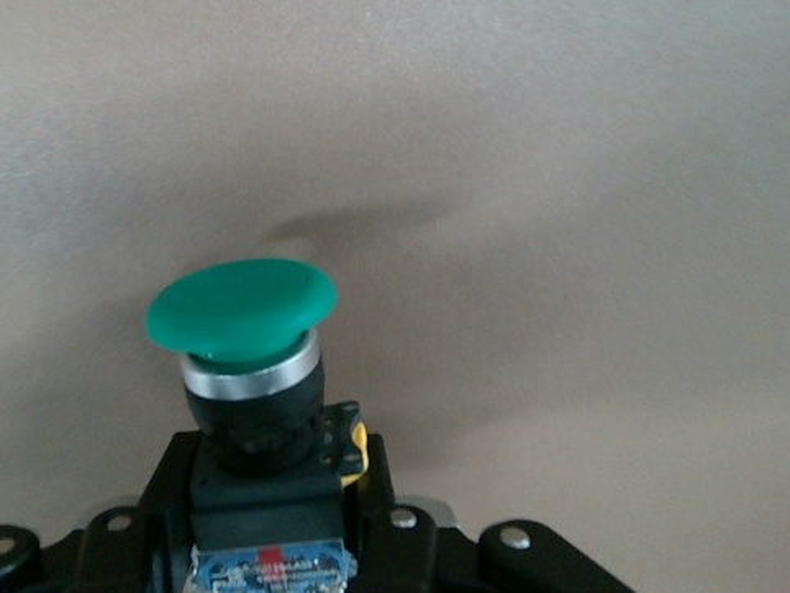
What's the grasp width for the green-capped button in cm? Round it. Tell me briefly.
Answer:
Somewhere near 4 cm.
